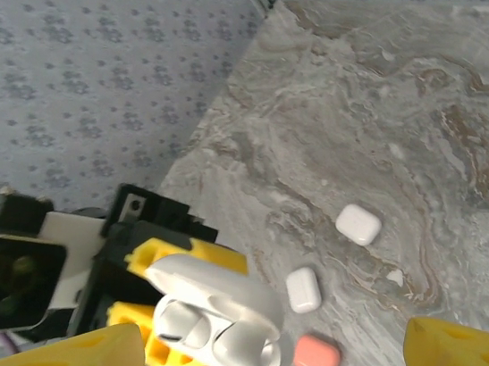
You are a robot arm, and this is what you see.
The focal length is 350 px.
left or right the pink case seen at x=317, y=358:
right
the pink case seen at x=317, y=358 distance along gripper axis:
0.240m
